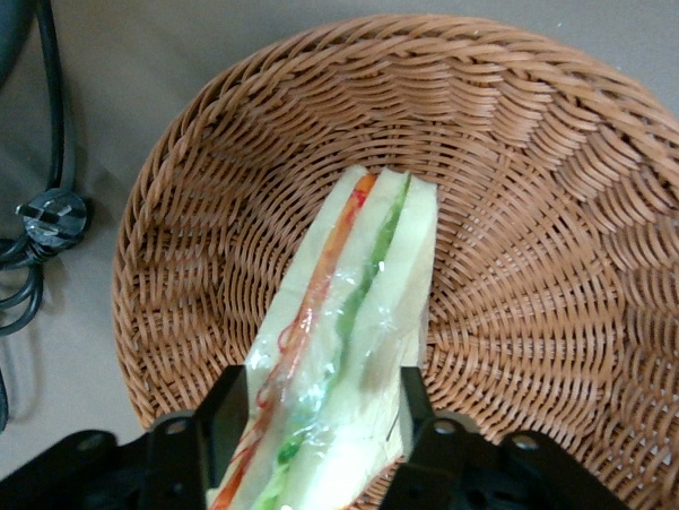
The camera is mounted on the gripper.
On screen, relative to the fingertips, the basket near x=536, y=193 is higher.
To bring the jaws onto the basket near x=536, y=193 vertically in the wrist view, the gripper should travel 6.8 centimetres up.
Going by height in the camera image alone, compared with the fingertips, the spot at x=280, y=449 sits lower.
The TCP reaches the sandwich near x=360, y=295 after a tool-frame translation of 1.3 centimetres to the right, 3.2 centimetres up and 0.9 centimetres forward.
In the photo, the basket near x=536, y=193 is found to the right of the gripper.
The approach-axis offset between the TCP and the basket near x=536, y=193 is 4.9 centimetres.
